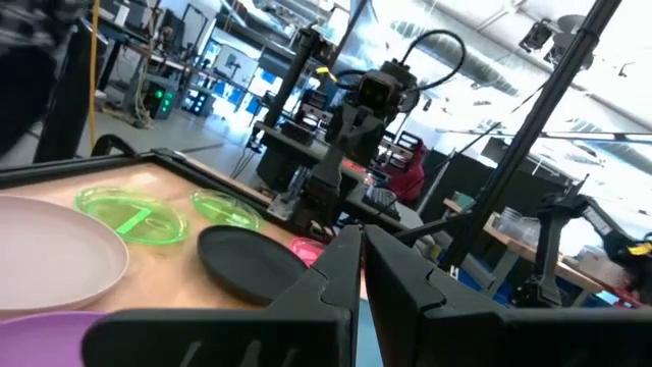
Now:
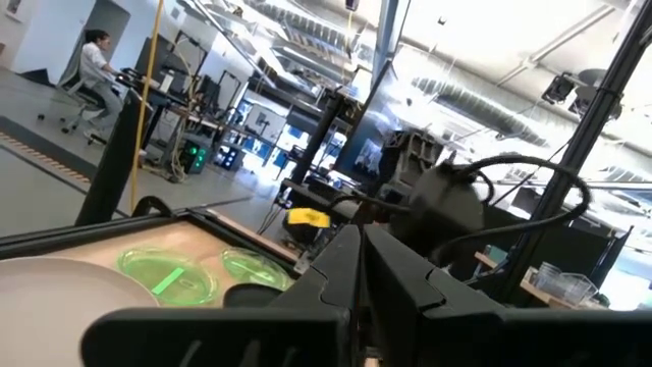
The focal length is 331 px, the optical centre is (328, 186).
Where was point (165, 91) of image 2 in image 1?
[121, 24]
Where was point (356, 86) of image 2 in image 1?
[332, 27]
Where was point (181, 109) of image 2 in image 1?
[142, 47]
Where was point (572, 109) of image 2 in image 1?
[547, 58]
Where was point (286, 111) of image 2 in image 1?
[258, 53]
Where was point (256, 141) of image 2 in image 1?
[226, 85]
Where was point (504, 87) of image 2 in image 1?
[484, 33]
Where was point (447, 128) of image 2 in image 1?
[424, 76]
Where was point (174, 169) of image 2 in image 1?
[139, 114]
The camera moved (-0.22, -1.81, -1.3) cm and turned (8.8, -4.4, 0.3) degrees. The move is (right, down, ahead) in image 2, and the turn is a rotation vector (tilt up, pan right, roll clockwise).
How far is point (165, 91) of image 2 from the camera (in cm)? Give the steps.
Same point in image 1: (121, 24)
Lens distortion: small
With the camera's turn undone = (121, 24) rotated by (-8.8, 4.4, -0.3) degrees = (165, 89)
Shift in y = 89 − 91 = -2 px, too small to triangulate
Depth ≈ 375.3 cm
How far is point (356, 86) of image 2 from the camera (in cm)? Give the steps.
Same point in image 1: (332, 27)
Lens distortion: small
With the camera's turn undone = (332, 27) rotated by (-8.8, 4.4, -0.3) degrees = (356, 85)
Shift in y = 85 − 86 = -1 px, too small to triangulate
Depth ≈ 485.4 cm
